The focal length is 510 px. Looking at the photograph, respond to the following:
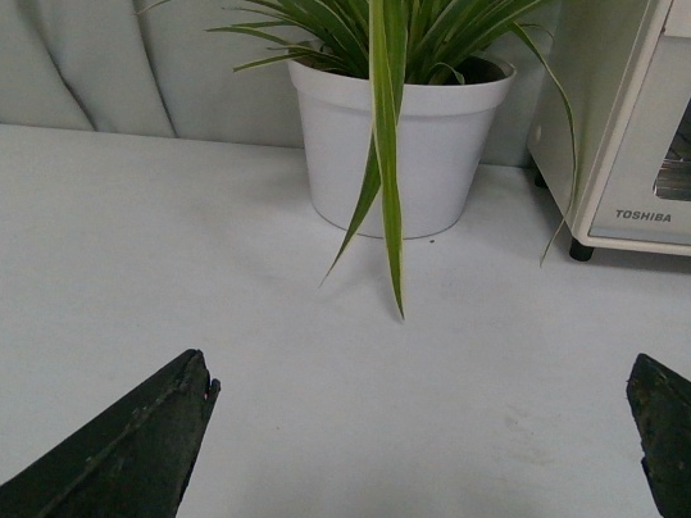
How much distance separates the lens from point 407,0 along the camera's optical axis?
1.193 feet

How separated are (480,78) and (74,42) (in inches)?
16.90

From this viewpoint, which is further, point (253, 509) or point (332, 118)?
point (332, 118)

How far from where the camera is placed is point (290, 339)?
1.065 ft

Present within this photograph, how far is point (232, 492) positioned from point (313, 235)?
24.4 cm

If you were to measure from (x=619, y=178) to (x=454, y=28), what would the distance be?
0.536ft

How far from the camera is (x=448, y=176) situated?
15.75 inches

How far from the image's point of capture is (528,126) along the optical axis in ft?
1.739

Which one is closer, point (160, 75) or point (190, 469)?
point (190, 469)

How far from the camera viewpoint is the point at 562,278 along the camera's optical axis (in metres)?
0.391

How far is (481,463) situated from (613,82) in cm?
26.2

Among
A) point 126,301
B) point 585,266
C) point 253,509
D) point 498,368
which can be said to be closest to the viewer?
point 253,509

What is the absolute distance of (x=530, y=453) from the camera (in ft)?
0.835

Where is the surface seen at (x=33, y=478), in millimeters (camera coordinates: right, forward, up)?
(-40, 65, -28)

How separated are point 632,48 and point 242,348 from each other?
306 mm

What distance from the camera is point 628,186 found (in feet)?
1.152

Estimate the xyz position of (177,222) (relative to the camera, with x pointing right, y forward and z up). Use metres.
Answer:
(-0.145, 0.451, 0.031)

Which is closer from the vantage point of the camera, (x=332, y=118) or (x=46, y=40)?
(x=332, y=118)

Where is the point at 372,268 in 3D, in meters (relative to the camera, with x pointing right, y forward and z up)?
(0.021, 0.396, -0.008)

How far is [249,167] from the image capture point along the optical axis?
0.561 m

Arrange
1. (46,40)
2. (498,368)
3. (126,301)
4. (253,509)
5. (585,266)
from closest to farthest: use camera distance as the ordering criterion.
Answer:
(253,509)
(498,368)
(126,301)
(585,266)
(46,40)

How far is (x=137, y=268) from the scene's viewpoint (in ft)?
1.274

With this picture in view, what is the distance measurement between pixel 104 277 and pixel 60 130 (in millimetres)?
355
